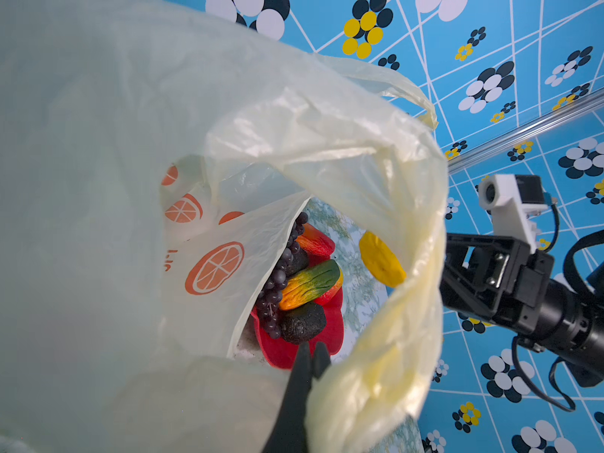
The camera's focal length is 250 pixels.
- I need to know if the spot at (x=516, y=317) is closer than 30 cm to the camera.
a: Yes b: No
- a
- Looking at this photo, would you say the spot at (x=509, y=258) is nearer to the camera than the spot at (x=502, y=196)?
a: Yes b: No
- a
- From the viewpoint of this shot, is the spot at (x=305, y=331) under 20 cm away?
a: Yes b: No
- b
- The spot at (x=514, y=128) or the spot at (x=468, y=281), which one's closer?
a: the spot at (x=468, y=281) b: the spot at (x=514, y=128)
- a
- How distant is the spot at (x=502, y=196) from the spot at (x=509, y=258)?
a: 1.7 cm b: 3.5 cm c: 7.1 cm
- c
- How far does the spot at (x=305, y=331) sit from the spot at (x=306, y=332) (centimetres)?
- 0.2 cm
